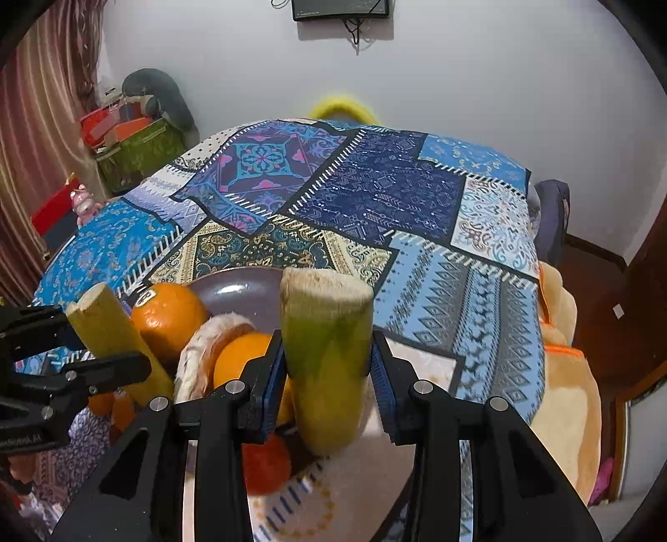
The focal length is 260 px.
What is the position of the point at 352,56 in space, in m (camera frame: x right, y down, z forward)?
(0.115, -0.926, 0.791)

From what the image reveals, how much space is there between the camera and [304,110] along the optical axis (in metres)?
1.041

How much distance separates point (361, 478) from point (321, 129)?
51.2 cm

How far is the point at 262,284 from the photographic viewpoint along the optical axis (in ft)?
0.772

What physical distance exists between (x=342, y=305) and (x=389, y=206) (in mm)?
260

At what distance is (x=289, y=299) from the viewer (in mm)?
91

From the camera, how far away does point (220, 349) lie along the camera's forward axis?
6.21 inches

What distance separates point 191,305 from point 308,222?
18.7 cm

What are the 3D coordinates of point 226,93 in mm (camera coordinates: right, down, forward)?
(-513, -954, 1026)

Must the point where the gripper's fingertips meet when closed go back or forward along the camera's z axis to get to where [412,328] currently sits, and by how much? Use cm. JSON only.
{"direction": "forward", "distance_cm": 7.9}

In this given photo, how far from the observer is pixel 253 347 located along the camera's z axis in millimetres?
151

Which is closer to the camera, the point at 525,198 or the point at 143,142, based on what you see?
the point at 525,198

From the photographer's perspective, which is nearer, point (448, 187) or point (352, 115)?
point (448, 187)

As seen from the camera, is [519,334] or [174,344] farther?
[519,334]

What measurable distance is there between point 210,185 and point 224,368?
0.917 ft

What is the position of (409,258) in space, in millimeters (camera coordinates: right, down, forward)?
(91, -19, 267)

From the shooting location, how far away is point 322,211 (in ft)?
1.084

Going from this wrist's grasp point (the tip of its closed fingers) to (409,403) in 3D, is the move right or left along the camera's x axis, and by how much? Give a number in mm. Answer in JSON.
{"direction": "right", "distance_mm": 25}

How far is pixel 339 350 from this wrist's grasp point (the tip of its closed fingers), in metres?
0.036

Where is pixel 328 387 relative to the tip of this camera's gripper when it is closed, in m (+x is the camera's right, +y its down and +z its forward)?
(0.000, 0.009, -0.030)

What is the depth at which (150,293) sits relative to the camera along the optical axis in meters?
0.163

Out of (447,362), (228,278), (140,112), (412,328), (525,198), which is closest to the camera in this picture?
(447,362)

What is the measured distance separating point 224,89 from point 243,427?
4.842 ft

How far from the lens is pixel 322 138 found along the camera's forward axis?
0.416m

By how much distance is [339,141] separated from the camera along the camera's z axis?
41.3 centimetres

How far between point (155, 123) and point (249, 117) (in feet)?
1.866

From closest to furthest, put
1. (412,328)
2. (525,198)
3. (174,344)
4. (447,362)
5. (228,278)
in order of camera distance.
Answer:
(174,344)
(447,362)
(412,328)
(228,278)
(525,198)
